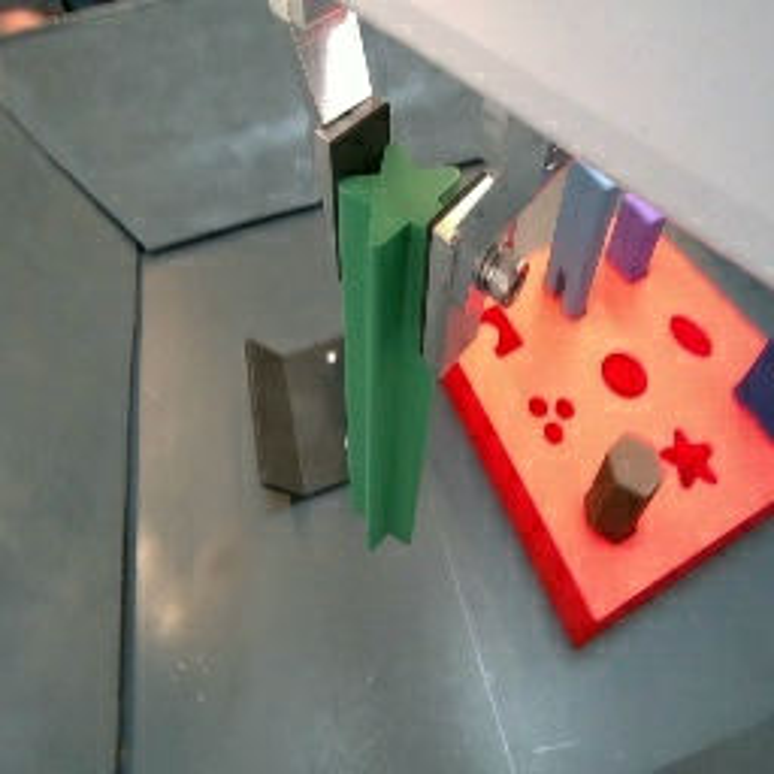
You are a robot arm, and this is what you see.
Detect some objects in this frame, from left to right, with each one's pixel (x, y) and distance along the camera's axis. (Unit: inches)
blue-gray block: [591, 198], 13.4 in
brown hexagonal peg: [627, 479], 10.9 in
purple block: [636, 234], 15.5 in
red shape sorting board: [663, 355], 14.9 in
dark blue block: [754, 391], 13.4 in

